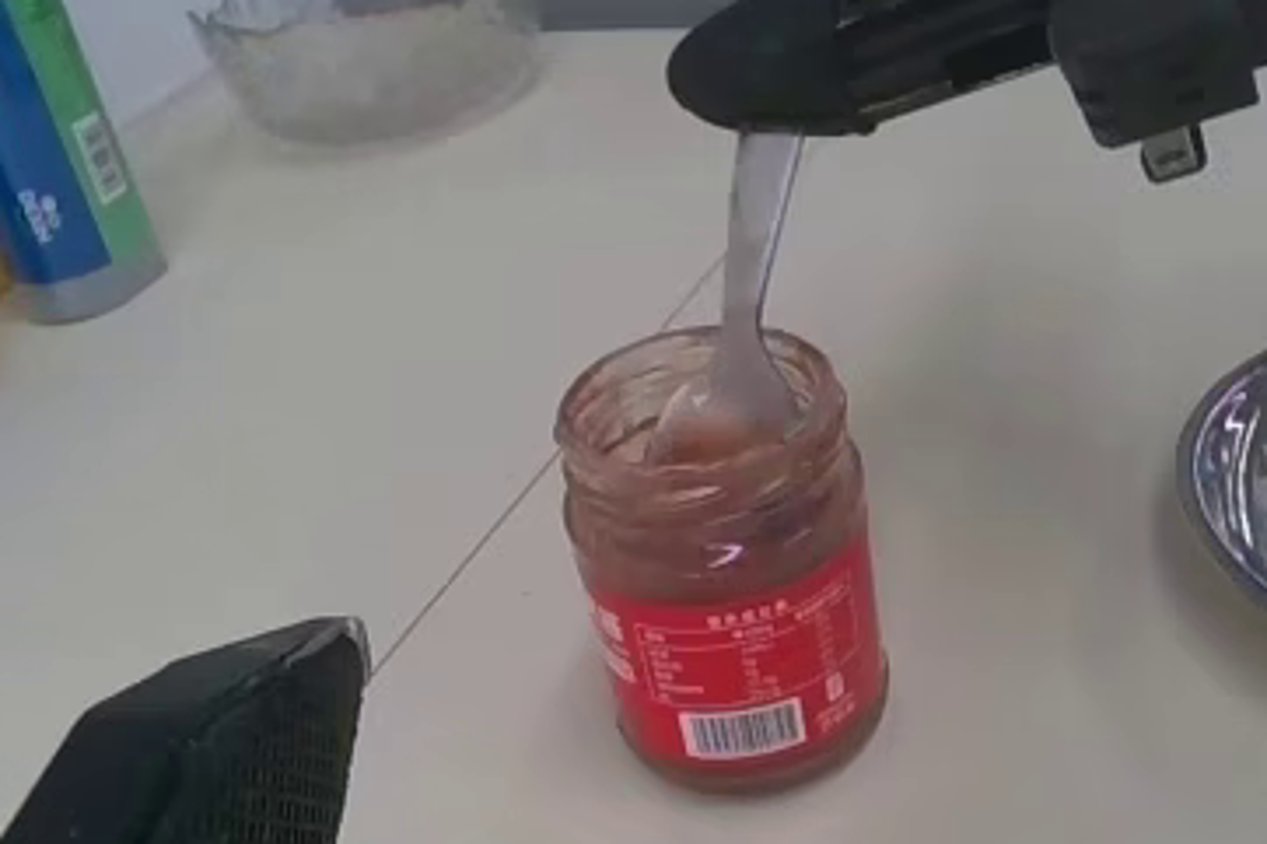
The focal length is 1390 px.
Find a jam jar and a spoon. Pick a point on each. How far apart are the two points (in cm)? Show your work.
Jam jar: pixel (722, 555), depth: about 25.0 cm
Spoon: pixel (740, 404), depth: about 26.8 cm
Gap in the image plane: about 2.9 cm
Depth gap = 26.8 - 25.0 = 1.8 cm
Distance = sqrt(gap in the image plane^2 + depth gap^2) = sqrt(2.9^2 + 1.8^2) = 3.4 cm
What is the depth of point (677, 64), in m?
0.27
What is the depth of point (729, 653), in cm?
26.2
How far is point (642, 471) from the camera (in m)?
0.24
